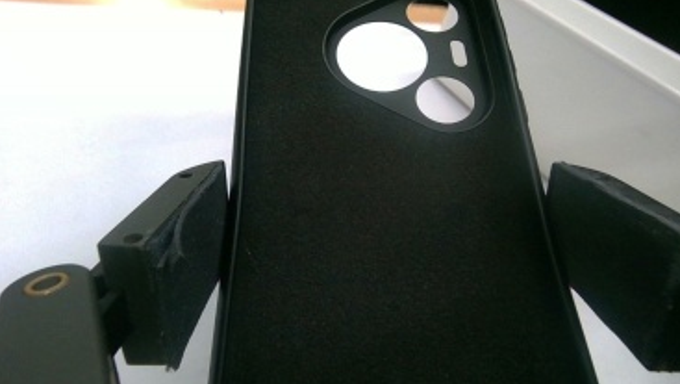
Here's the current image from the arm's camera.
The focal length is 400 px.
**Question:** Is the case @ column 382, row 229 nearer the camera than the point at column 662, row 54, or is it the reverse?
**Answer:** the case @ column 382, row 229

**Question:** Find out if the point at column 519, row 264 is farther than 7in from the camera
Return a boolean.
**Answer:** false

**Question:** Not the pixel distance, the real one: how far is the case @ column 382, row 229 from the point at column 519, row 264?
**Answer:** 2.9cm

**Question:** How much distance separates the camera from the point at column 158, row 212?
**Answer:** 7.1cm

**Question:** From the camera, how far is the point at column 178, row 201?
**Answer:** 7.5cm

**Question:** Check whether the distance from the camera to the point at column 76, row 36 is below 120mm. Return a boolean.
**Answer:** false

